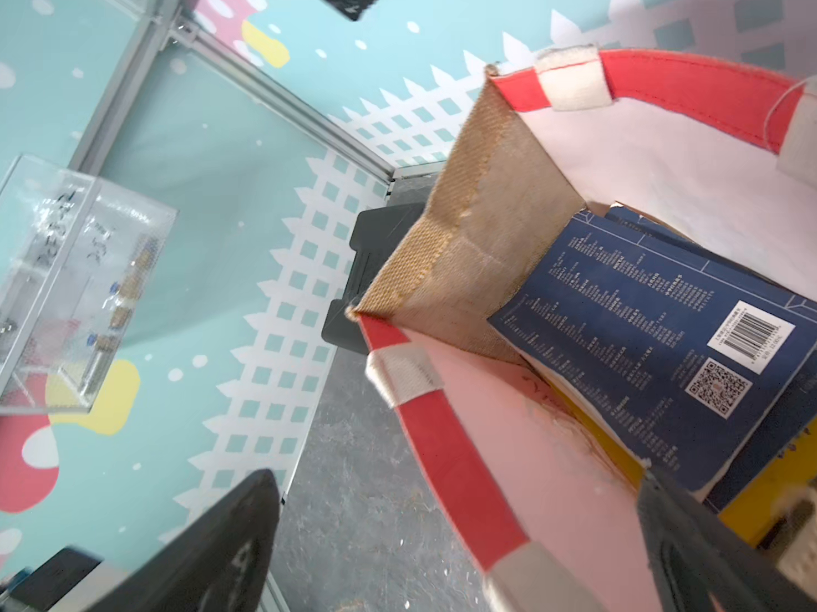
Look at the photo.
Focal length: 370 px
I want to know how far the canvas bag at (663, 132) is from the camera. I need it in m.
~0.202 metres.
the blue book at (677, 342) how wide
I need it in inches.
~4.9 inches.
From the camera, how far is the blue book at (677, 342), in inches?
~9.6 inches.
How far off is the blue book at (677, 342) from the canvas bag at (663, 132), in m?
~0.124 metres.
